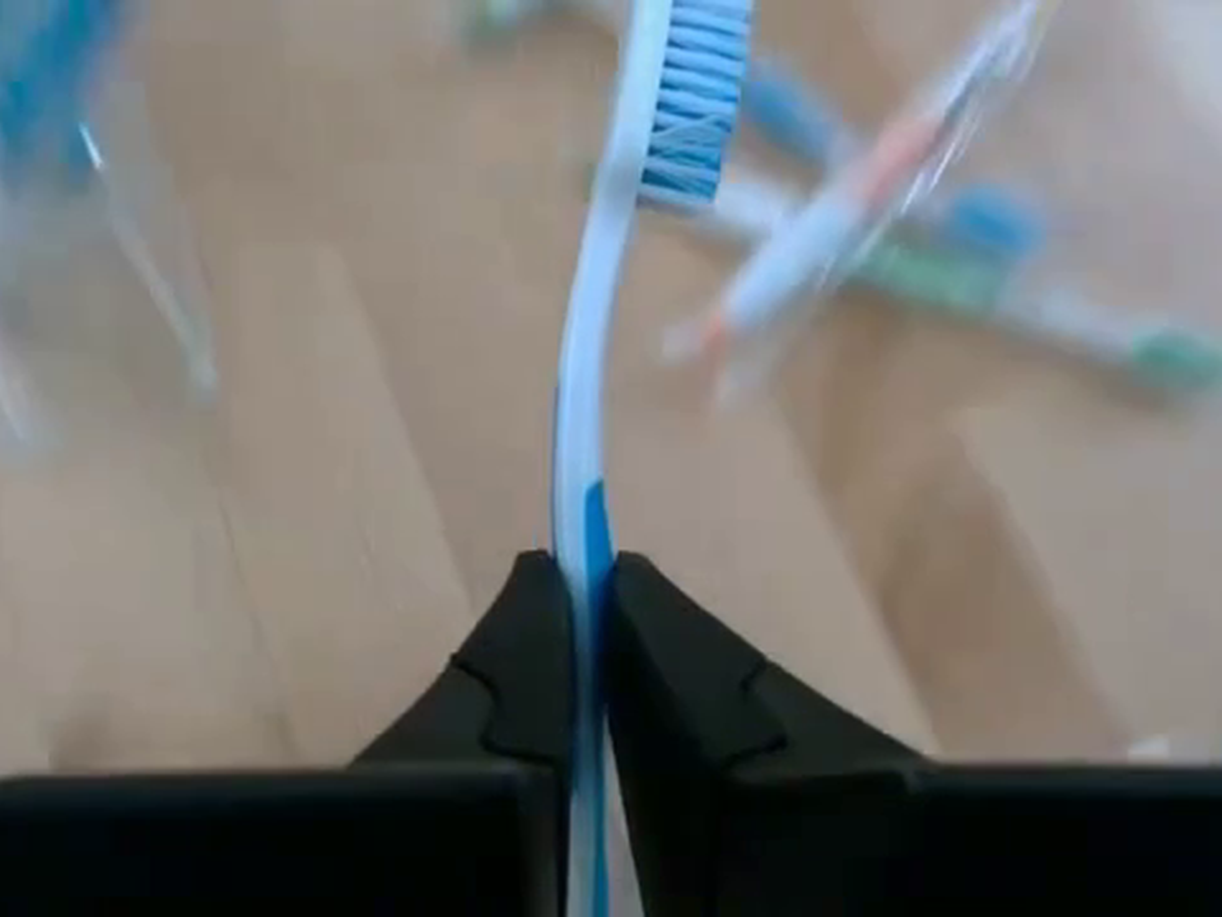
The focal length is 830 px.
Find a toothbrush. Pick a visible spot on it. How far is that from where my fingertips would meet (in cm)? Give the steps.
Where the fingertips would meet: at (593, 592), depth ≈ 10.9 cm
Toothbrush: at (877, 189), depth ≈ 23.9 cm
Forward = object depth − fingertip depth = 23.9 − 10.9 = 13.0 cm
Right of the fingertips ≈ 9.5 cm
Down from the fingertips ≈ -9.5 cm
Straight-line distance = √(forward² + right² + down²) = √(13.0² + 9.5² + (-9.5)²) = 18.7 cm
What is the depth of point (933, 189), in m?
0.239
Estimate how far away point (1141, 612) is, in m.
0.211
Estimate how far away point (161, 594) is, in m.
0.184
